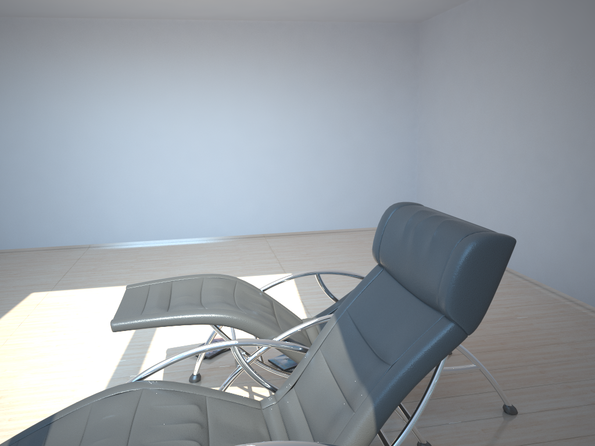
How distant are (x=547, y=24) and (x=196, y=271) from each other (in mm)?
4238

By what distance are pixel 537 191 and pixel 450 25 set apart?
2650 mm

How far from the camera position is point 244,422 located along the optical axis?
2.09 m

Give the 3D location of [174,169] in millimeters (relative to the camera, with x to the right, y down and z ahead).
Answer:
(-1667, -729, 6990)

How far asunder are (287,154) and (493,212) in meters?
2.91

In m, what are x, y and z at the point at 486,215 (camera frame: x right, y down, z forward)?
(2.14, -0.09, 5.84)

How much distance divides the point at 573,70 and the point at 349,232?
386 cm

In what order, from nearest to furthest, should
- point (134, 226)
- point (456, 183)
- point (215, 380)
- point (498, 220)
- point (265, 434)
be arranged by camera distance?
1. point (265, 434)
2. point (215, 380)
3. point (498, 220)
4. point (456, 183)
5. point (134, 226)

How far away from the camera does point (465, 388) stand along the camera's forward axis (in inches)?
123

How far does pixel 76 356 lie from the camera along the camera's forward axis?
12.0 ft

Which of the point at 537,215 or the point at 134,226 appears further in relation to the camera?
the point at 134,226

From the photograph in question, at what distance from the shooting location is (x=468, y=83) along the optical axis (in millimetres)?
6066

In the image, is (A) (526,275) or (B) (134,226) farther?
(B) (134,226)

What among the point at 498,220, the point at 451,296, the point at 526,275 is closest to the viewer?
the point at 451,296

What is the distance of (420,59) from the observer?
729cm

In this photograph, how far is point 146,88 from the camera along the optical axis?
265 inches

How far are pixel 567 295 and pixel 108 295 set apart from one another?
4.24 m

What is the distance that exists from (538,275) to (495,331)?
1371mm

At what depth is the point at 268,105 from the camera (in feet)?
23.2

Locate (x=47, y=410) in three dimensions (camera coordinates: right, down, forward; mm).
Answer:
(-1442, 1081, 2971)

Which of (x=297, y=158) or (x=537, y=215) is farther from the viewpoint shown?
(x=297, y=158)

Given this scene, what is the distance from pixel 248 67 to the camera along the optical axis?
273 inches

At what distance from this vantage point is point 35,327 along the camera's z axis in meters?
4.20
